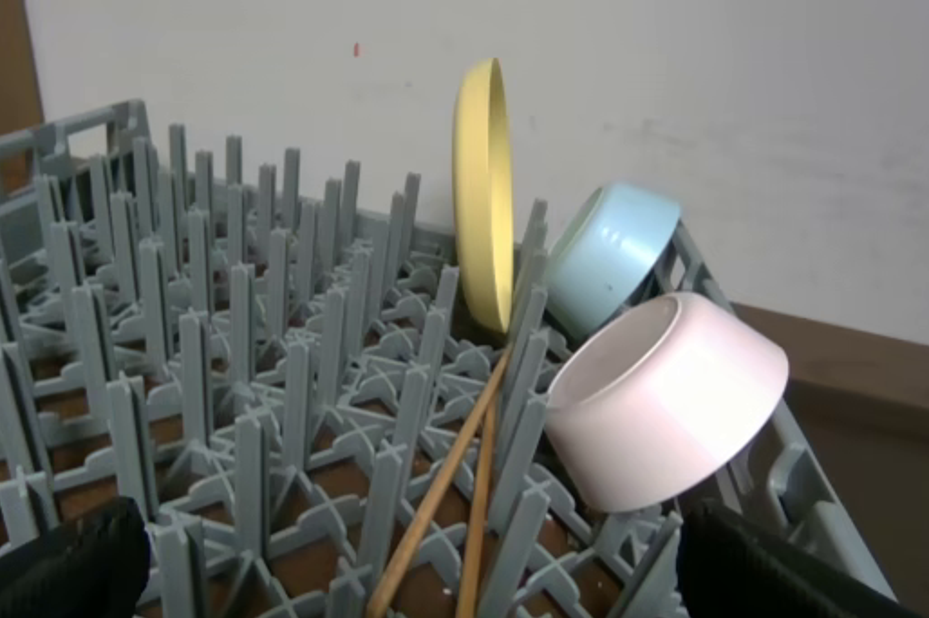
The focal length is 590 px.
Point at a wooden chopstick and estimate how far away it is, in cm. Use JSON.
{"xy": [407, 550], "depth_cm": 24.7}
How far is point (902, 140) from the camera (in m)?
0.502
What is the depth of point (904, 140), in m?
0.501
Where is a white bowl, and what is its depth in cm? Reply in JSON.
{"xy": [667, 387], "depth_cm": 24.1}
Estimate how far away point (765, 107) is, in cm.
51.0
